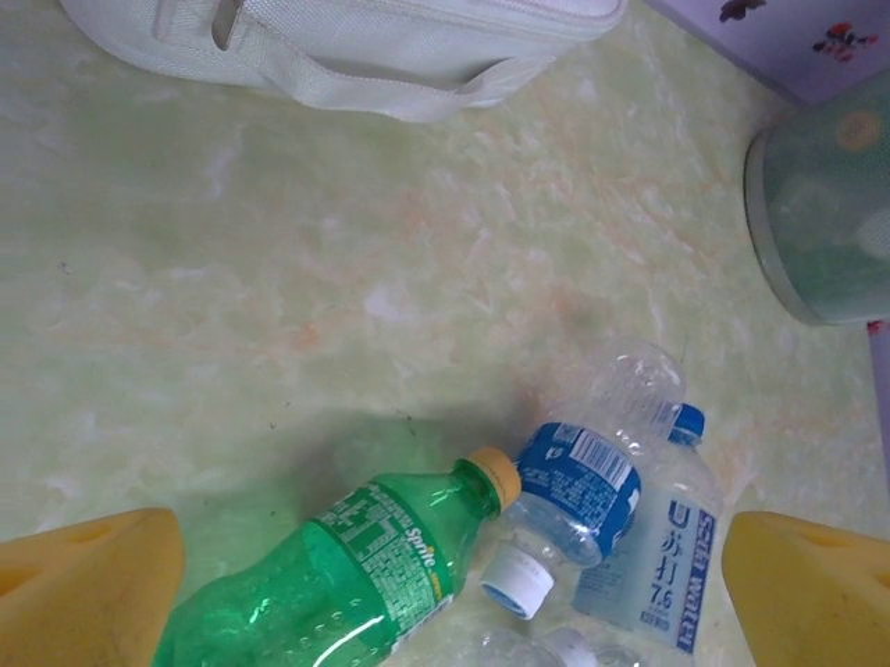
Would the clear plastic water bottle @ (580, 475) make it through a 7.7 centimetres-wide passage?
Yes.

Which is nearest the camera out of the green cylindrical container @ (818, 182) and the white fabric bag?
The white fabric bag.

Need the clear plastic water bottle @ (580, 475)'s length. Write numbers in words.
Sixteen centimetres.

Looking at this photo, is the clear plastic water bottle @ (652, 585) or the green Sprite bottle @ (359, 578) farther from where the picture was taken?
The clear plastic water bottle.

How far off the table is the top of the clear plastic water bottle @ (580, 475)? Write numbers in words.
Six centimetres.

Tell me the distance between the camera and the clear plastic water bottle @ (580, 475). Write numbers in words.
Twenty-six centimetres.

